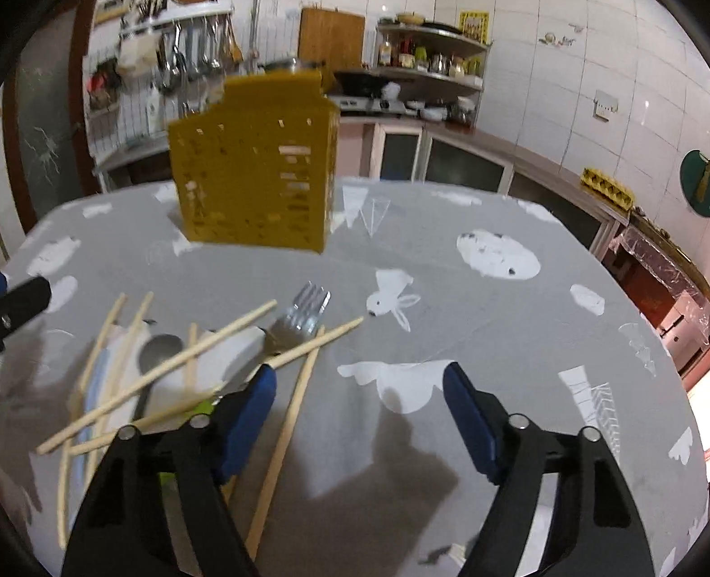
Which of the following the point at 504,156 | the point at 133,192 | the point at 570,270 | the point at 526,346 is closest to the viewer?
the point at 526,346

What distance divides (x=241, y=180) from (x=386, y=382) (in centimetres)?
19.5

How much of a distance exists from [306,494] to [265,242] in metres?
0.213

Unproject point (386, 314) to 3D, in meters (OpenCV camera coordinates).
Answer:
(0.023, 0.019, 0.200)

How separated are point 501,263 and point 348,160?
115.2cm

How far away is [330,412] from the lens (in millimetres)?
141

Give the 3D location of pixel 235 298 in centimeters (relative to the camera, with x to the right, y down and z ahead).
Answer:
(-9.1, 0.8, 19.8)

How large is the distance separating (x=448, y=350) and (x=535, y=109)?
177.7 cm

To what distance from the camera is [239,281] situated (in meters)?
0.213

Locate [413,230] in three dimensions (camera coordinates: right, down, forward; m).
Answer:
(0.063, -0.063, 0.293)

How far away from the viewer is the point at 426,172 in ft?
4.587

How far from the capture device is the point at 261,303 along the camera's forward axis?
0.198 m

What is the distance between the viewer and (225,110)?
0.226m

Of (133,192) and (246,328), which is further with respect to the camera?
(133,192)

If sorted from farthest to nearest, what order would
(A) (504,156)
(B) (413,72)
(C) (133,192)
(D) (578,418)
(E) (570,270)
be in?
1. (B) (413,72)
2. (A) (504,156)
3. (C) (133,192)
4. (E) (570,270)
5. (D) (578,418)

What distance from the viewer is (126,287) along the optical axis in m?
0.191

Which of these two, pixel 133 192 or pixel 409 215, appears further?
pixel 133 192

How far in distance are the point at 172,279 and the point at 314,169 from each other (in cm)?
15.5

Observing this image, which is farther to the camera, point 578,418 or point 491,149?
point 491,149

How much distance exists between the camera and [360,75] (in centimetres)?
107.4

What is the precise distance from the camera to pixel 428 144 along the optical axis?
1.293 meters

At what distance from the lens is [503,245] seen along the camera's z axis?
0.296m
